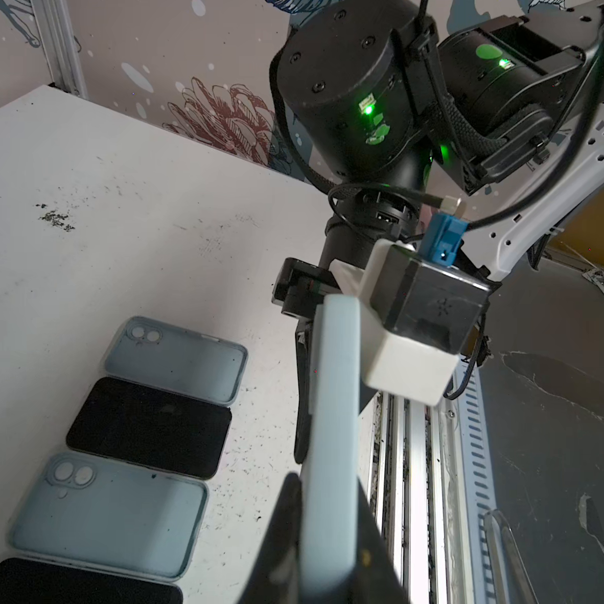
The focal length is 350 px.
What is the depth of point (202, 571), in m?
0.307
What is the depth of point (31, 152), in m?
0.546
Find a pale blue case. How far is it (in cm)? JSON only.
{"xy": [124, 521], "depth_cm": 31.0}
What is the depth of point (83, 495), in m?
0.314
